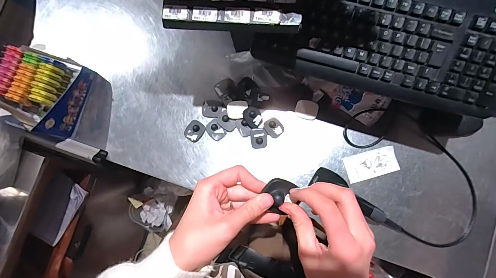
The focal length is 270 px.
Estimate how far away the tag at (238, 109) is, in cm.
60.2
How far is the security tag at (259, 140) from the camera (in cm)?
59.9
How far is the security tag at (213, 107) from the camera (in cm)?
61.6
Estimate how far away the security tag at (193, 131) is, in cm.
61.3
